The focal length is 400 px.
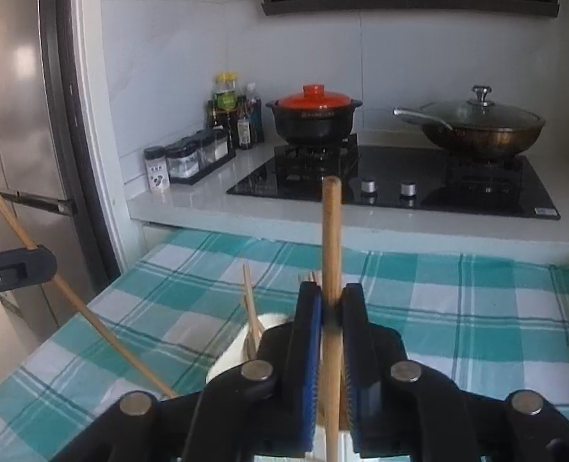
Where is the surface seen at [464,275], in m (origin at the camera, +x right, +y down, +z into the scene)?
(0.315, 0.085, 0.643)

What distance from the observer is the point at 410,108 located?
1.139 metres

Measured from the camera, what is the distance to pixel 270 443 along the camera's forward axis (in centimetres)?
7.2

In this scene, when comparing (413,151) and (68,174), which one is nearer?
(68,174)

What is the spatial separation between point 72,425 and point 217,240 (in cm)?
50.7

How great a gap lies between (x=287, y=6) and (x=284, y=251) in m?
0.762

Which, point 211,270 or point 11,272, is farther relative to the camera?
point 211,270

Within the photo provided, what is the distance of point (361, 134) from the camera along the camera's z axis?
1.234 meters

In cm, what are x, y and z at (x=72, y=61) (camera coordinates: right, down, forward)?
(-49.8, -36.6, 74.6)

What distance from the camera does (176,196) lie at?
3.121 feet

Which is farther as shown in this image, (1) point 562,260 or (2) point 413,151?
(2) point 413,151

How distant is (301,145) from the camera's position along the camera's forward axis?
99.8 centimetres

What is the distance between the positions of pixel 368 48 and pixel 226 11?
0.523 m

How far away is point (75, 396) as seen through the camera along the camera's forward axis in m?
0.474

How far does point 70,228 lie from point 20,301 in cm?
88.0

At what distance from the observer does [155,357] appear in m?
0.549

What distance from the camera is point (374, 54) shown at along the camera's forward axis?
3.633ft
